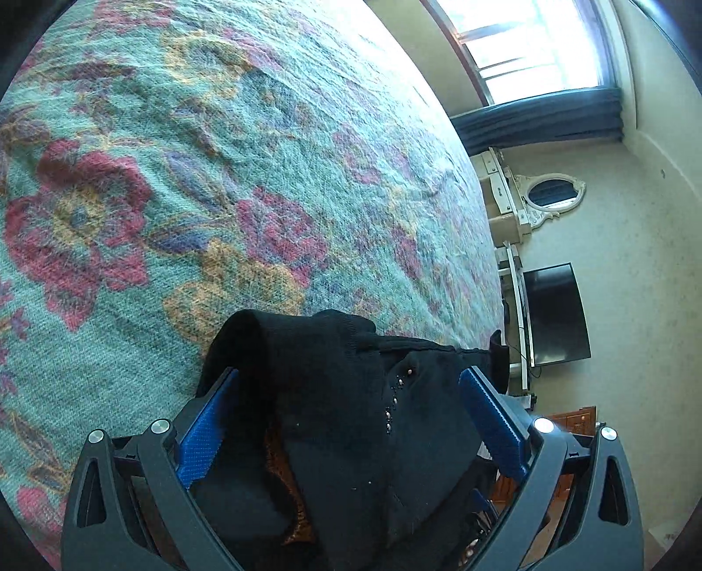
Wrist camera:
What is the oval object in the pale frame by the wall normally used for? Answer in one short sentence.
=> It is a mirror, used for seeing your reflection.
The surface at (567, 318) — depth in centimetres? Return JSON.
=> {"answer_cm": 158.5}
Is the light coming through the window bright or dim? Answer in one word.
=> Bright
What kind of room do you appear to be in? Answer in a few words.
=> A bedroom
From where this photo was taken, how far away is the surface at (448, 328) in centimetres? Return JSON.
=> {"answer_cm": 37.1}
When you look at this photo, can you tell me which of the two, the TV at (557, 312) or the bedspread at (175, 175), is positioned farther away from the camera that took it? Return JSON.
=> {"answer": "TV"}
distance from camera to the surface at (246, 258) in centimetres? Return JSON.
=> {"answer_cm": 13.2}
